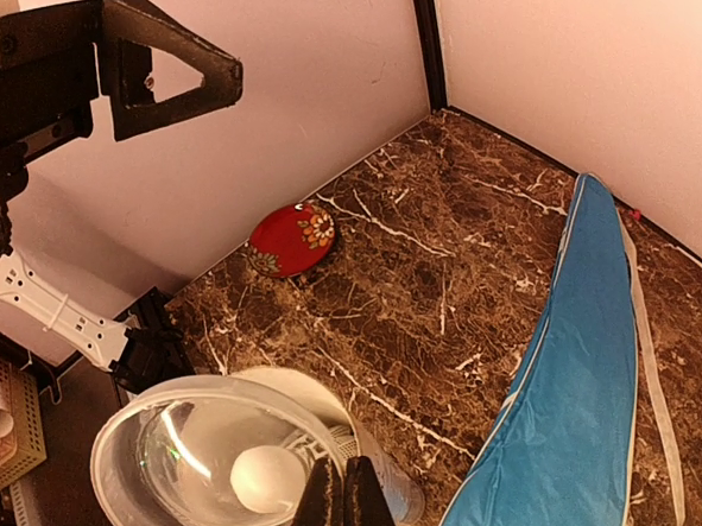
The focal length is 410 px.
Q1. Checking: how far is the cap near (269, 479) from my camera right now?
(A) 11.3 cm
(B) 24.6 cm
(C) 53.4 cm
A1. (A)

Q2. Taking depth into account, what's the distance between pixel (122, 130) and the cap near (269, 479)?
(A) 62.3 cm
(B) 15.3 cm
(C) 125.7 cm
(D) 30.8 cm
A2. (B)

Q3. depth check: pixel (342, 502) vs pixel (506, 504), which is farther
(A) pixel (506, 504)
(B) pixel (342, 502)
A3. (A)

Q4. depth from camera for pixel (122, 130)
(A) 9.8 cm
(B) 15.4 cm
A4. (B)

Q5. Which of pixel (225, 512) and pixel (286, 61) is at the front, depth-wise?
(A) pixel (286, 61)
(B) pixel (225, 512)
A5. (B)

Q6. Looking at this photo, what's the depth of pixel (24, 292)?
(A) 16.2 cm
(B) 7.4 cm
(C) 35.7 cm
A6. (C)

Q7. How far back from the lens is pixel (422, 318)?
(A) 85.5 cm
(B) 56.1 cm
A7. (B)

